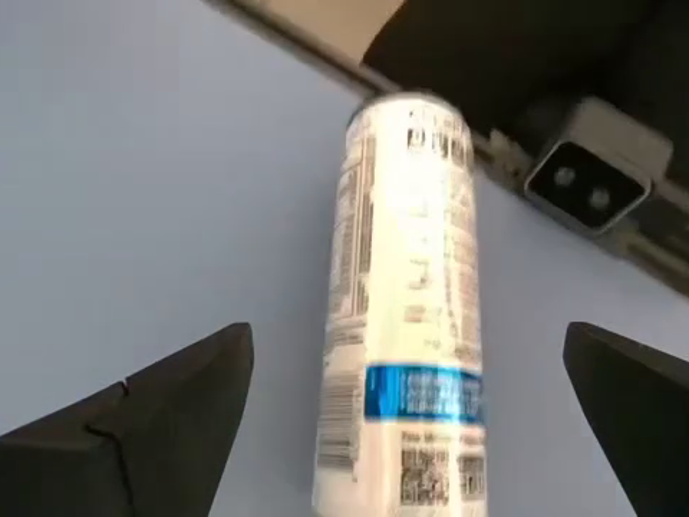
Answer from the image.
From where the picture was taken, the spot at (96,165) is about 25 centimetres away.
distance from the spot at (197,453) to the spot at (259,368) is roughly 14 centimetres
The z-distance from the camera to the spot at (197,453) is 8 centimetres.
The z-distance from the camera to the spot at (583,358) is 10 centimetres.
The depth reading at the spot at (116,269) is 23 centimetres.
